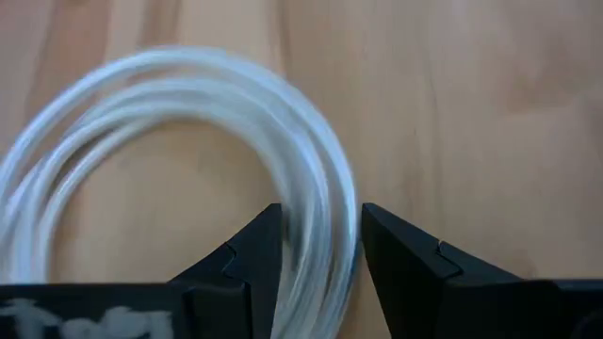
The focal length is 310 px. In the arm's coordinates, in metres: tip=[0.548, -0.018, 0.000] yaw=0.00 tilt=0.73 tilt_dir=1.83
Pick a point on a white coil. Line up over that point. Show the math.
White coil: pixel (231, 94)
Spot straight below the gripper: (329, 220)
Offset right in the image ~ -0.039 m
Offset up in the image ~ 0.054 m
Image right, in the arm's axes = (cos(yaw), sin(yaw)) = (cos(0.00), sin(0.00)) = (1.000, 0.000)
Image up, in the arm's axes = (-sin(yaw), cos(yaw)) = (0.000, 1.000)
Move = offset right * image right + offset up * image up = -0.039 * (1.000, 0.000) + 0.054 * (0.000, 1.000) = (-0.039, 0.054) m
New position = tip + move = (0.548, -0.018) + (-0.039, 0.054) = (0.509, 0.036) m
Length of the move = sqrt((-0.039)**2 + 0.054**2) = 0.067 m
Already lined up (within 0.02 m)? 0.067 >= 0.02, so no
